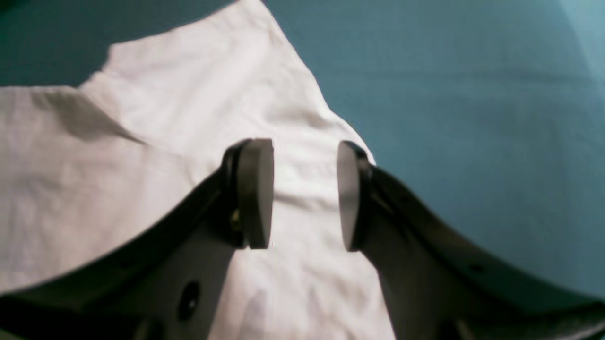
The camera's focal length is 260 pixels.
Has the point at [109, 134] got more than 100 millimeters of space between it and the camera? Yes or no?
Yes.
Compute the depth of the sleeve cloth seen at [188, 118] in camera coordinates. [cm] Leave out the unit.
21.9
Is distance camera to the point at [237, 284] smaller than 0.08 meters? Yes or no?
No.
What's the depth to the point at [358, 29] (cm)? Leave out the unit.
23.7
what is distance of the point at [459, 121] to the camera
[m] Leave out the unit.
0.193
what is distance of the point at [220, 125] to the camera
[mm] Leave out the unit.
213
